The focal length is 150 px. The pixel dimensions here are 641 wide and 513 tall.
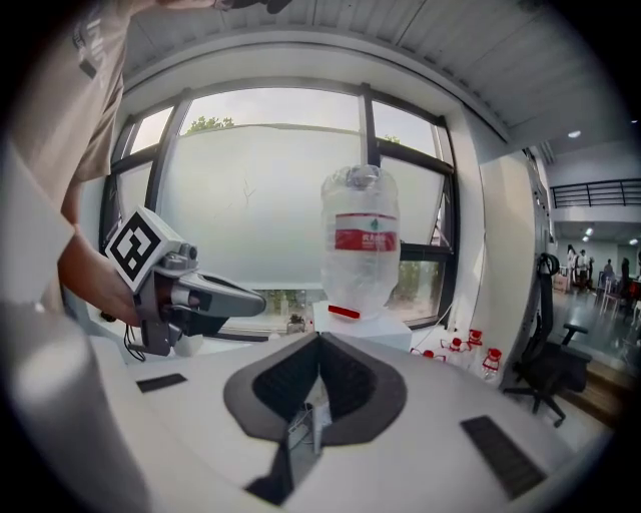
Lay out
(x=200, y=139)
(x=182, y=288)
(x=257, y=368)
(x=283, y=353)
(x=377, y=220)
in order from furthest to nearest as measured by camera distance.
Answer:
1. (x=200, y=139)
2. (x=377, y=220)
3. (x=182, y=288)
4. (x=283, y=353)
5. (x=257, y=368)

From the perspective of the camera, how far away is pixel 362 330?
40.6cm

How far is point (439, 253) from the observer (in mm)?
1133

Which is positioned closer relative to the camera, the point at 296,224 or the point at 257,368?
the point at 257,368

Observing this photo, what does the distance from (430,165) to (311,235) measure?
122.0cm

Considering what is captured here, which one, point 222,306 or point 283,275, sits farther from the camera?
point 283,275

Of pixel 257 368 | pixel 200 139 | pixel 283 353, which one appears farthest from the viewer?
pixel 200 139

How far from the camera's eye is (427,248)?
3.583ft

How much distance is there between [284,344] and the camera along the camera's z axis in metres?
0.09

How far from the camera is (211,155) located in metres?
0.87

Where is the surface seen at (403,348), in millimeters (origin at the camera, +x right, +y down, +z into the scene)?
(251, 282, 395)

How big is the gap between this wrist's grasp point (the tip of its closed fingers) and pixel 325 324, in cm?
37.4

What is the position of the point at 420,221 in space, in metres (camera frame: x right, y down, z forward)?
(0.850, -0.306, 1.162)

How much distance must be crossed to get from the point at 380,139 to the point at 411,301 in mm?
1418

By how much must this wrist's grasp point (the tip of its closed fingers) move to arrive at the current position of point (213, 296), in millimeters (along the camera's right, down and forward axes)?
(-110, -11, 35)

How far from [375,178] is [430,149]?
1500 millimetres

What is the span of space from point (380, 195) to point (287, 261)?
773 mm

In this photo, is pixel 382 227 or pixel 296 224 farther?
pixel 296 224

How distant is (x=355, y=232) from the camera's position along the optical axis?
0.39 metres

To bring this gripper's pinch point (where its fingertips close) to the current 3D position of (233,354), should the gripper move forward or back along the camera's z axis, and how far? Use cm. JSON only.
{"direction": "back", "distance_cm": 4.2}

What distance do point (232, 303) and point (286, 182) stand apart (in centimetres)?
99.5

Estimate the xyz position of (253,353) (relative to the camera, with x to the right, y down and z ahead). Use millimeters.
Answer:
(-37, 52, 71)

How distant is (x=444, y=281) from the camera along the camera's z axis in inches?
48.77

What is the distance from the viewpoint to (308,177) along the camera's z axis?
97.9 cm

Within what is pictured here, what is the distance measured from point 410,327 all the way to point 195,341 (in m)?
1.66

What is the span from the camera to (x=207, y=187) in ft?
2.93

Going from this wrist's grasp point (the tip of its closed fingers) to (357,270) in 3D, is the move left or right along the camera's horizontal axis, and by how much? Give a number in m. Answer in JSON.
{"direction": "right", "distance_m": 0.102}
